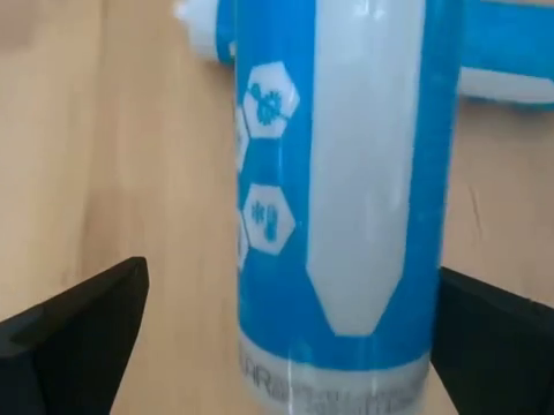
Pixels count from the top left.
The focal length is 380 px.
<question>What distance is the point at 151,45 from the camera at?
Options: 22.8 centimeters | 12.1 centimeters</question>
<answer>22.8 centimeters</answer>
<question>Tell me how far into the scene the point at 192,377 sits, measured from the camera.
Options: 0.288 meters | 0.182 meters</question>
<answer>0.182 meters</answer>
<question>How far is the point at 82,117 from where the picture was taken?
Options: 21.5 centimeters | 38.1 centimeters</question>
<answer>21.5 centimeters</answer>
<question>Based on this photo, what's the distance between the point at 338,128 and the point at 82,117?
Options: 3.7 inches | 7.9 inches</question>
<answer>7.9 inches</answer>
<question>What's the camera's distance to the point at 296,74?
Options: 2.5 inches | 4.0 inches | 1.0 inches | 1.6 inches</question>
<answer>2.5 inches</answer>
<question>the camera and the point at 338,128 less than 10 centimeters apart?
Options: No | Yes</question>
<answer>Yes</answer>
